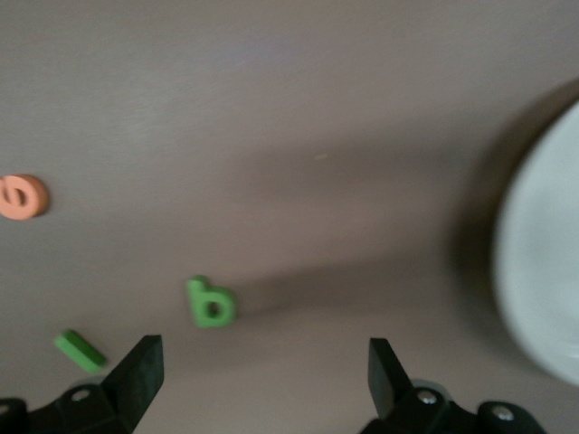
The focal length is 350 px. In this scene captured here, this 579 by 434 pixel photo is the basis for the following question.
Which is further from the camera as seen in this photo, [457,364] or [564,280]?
[457,364]

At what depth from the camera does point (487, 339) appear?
227 mm

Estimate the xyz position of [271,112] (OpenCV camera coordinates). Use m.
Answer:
(-0.011, -0.058, 0.191)

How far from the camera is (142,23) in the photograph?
0.18 m

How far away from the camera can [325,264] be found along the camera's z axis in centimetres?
21.4

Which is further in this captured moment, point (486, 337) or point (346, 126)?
point (486, 337)

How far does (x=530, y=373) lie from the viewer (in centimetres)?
23.3

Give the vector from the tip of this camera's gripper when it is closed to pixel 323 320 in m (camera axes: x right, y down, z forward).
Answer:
(0.031, 0.005, 0.059)

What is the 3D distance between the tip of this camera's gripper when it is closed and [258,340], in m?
0.07

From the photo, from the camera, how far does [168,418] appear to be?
0.791ft

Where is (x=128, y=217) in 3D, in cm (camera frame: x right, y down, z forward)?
(-9.6, -0.1, 20.5)

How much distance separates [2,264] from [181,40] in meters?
0.17

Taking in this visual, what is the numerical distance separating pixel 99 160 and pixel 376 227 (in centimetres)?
16.4

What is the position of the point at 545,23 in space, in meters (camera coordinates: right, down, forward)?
(0.132, -0.101, 0.181)

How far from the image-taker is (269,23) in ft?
0.59

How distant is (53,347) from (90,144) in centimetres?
13.7

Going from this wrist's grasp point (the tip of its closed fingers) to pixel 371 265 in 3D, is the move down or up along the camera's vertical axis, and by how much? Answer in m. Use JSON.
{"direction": "up", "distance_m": 0.031}

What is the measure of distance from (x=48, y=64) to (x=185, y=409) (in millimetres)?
227

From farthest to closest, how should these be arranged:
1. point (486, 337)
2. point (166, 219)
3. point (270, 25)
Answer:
point (486, 337) → point (166, 219) → point (270, 25)

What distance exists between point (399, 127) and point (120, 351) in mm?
222

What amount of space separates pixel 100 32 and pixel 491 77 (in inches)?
8.21

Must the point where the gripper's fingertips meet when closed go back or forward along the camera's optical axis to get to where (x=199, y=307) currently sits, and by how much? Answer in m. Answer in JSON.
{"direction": "forward", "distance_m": 0.049}

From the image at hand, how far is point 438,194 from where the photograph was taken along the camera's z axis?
0.666ft

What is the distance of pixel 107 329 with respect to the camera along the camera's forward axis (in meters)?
0.22

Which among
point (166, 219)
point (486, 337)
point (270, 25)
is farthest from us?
point (486, 337)

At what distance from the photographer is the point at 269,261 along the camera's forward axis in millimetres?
213

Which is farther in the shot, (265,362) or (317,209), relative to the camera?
(265,362)
